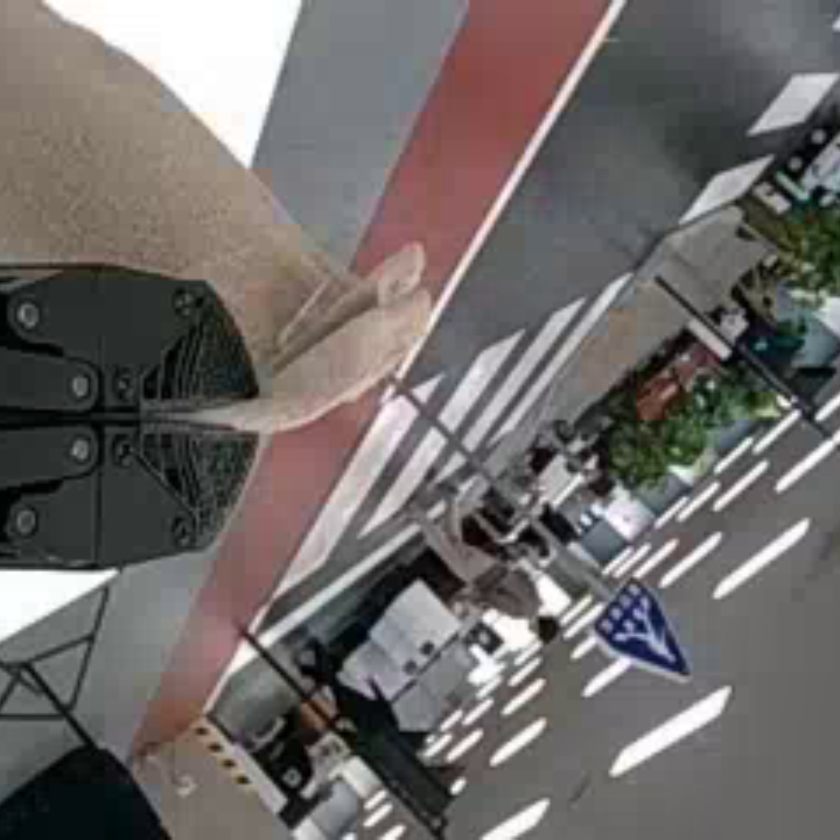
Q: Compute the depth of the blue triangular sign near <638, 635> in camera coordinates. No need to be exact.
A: 342 cm
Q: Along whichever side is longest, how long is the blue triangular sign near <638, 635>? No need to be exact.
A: 43 cm
